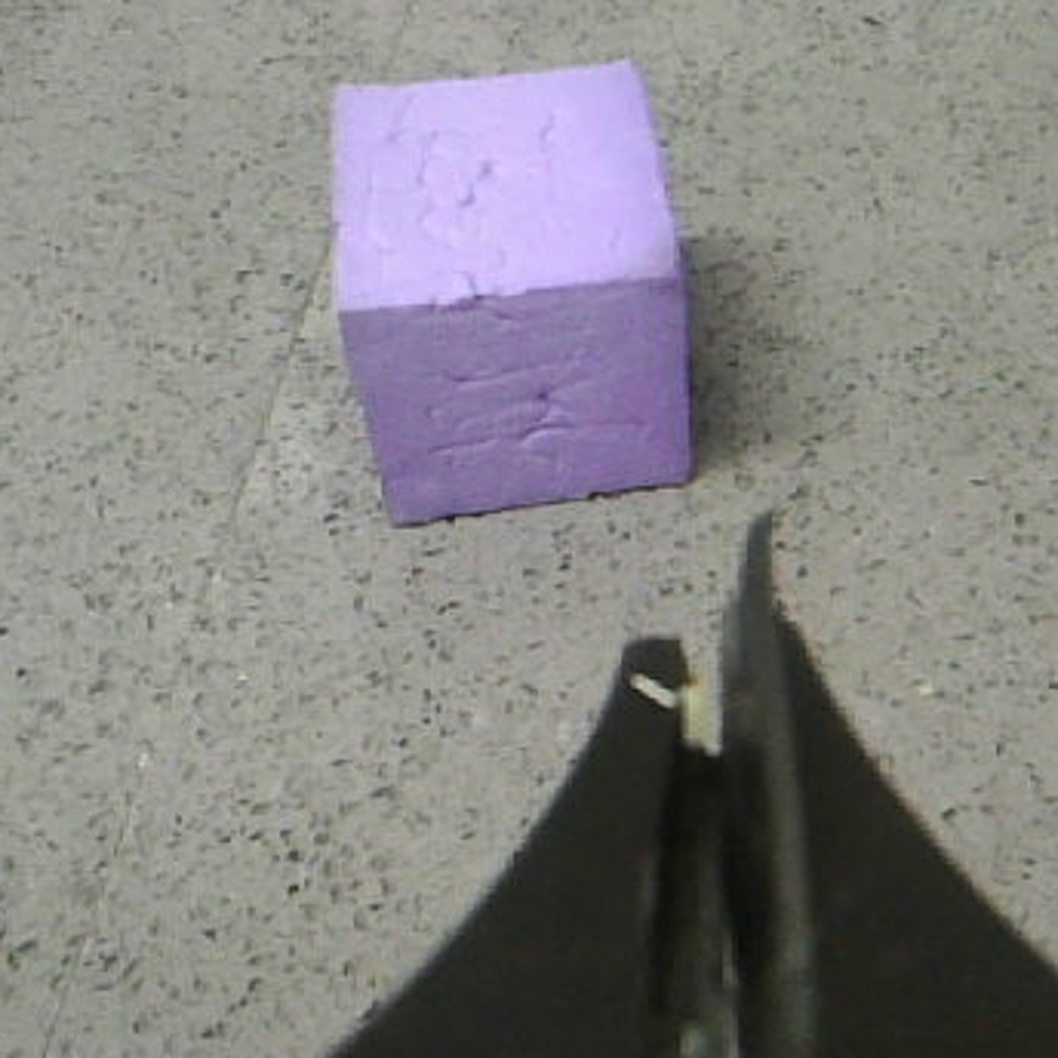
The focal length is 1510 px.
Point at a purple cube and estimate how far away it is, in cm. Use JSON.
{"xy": [509, 269], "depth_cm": 25.5}
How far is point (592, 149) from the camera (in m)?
0.275
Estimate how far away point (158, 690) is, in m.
0.268
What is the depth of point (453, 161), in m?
0.273
